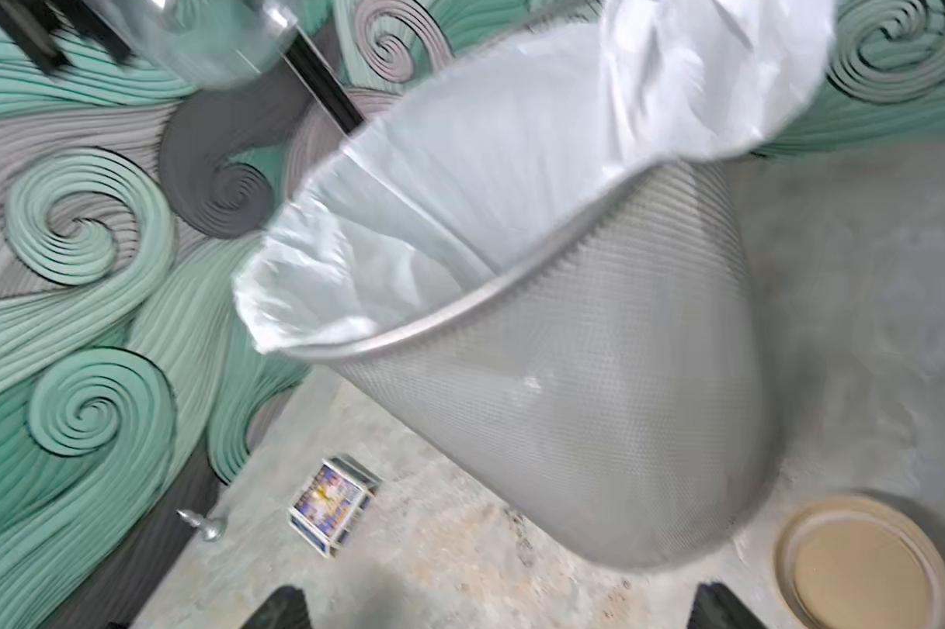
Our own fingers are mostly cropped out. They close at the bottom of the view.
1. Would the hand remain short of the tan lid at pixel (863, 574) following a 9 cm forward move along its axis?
yes
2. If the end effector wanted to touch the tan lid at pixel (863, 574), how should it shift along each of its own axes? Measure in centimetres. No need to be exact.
right by 21 cm, down by 17 cm, forward by 15 cm
